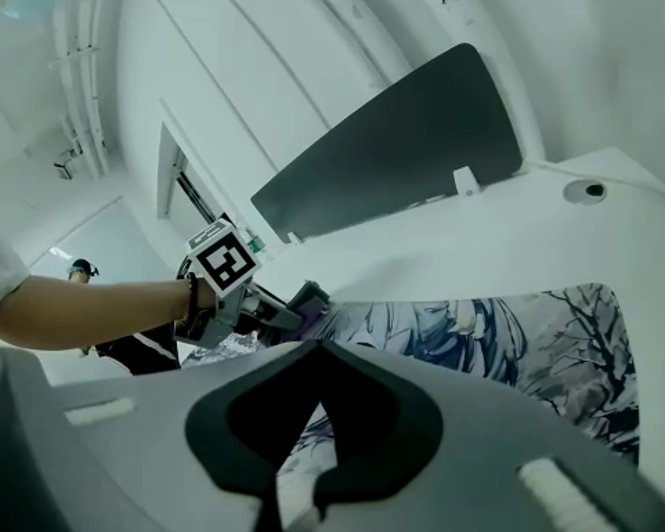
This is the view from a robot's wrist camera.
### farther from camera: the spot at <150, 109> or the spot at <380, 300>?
the spot at <150, 109>

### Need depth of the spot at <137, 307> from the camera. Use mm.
188 mm

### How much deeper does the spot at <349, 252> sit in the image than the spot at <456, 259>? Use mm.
219 mm

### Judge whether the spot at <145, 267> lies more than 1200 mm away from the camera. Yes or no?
yes

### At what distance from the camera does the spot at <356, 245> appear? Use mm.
495 mm

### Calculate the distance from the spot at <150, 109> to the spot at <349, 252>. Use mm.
1655 mm

